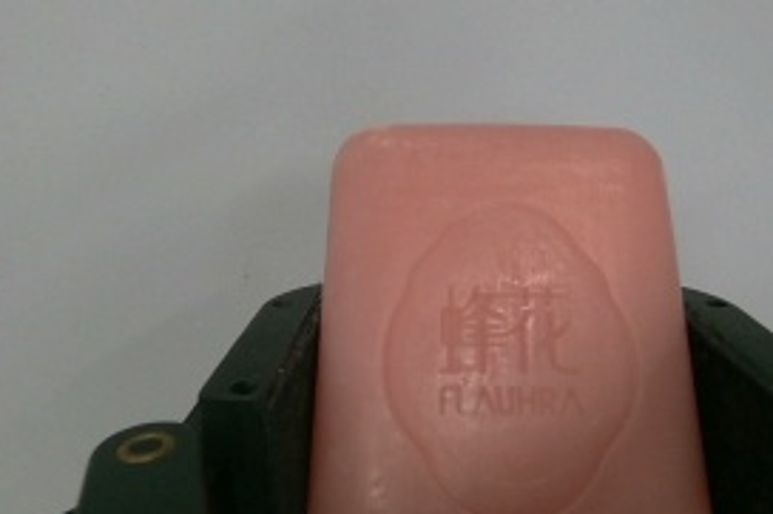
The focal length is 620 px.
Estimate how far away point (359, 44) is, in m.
0.15
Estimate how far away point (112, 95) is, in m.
0.14
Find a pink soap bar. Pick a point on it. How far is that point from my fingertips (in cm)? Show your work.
Where the fingertips would meet: at (479, 336), depth ≈ 11.4 cm
Pink soap bar: at (512, 512), depth ≈ 6.7 cm
Ahead = object depth − fingertip depth = 6.7 − 11.4 = -4.7 cm
Right of the fingertips ≈ 0.0 cm
Down from the fingertips ≈ 1.6 cm
Distance = √(ahead² + right² + down²) = √((-4.7)² + 0.0² + 1.6²) = 5.0 cm
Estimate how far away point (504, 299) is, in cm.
7.2
